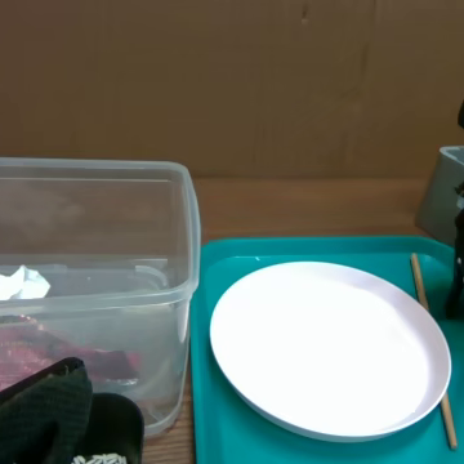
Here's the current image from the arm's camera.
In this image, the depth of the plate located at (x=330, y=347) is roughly 0.33 meters.
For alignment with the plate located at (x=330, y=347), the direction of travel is right.
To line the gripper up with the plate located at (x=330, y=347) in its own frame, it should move 0.03 meters to the right and 0.16 meters down.
